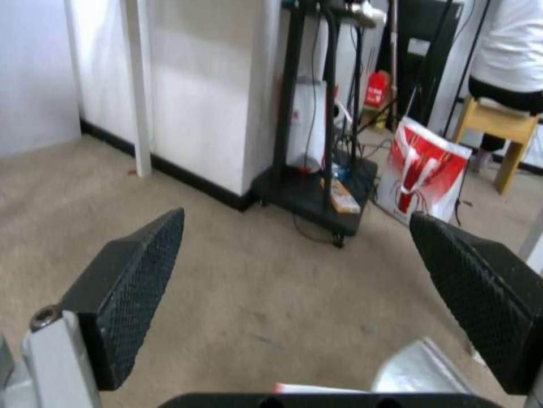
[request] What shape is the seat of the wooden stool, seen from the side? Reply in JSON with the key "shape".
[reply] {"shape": "flat slab"}
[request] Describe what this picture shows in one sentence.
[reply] A gripper with two dark textured fingers is held over a beige carpet in a room with a black wheeled stand, a red and white bag, and a person sitting on a wooden stool.
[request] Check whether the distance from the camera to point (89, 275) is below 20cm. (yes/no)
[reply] yes
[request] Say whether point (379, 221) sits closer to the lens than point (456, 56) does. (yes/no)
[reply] yes
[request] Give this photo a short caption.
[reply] Gripper view of a carpeted room
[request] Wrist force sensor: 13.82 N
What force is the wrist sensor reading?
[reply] The wrist force sensor reads 13.82 N.
